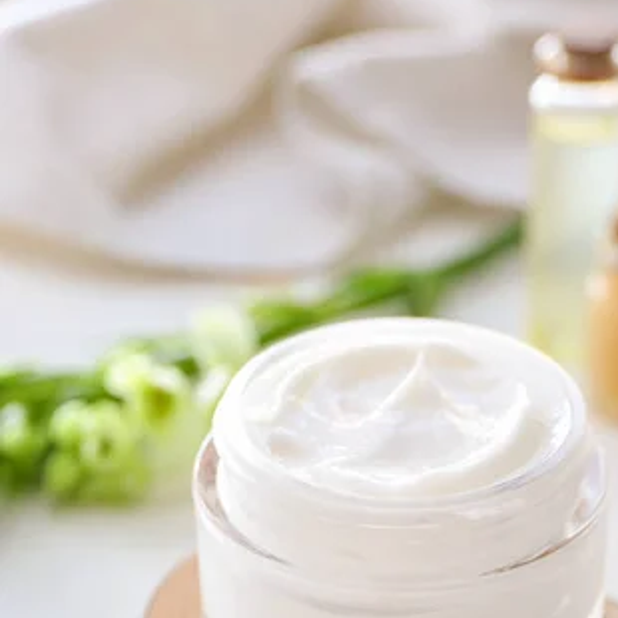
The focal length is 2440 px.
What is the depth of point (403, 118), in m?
0.603
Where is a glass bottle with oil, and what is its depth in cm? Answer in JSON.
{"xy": [575, 178], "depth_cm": 53.7}
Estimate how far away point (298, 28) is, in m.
0.615
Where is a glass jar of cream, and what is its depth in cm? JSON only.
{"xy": [401, 539], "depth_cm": 35.2}
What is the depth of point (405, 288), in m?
0.547
